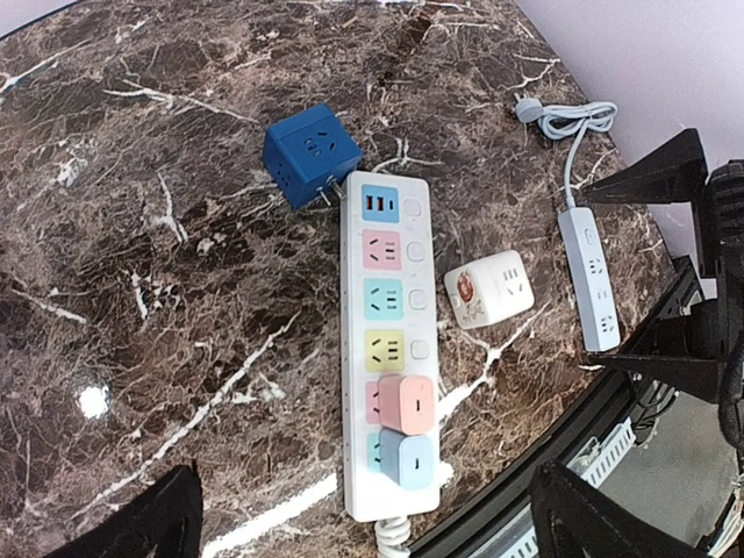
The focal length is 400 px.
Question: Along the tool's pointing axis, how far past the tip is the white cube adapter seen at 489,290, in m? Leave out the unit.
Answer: 0.235

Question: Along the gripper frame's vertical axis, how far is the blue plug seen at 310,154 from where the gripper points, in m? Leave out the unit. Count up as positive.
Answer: 0.055

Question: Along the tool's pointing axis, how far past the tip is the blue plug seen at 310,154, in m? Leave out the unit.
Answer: 0.253

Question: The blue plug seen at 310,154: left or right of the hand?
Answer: left

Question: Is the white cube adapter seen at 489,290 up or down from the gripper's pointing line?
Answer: down

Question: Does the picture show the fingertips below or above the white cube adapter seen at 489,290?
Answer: below

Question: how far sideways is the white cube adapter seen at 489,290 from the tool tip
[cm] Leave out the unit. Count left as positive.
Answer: -10.5

